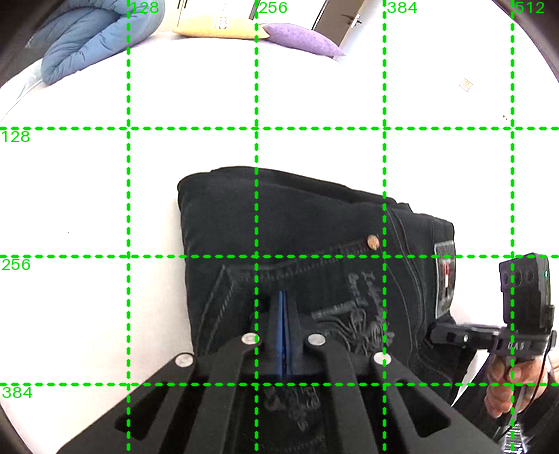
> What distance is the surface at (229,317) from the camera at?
10.7 centimetres
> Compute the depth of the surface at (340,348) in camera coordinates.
7.1 centimetres
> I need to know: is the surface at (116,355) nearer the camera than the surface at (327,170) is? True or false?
true
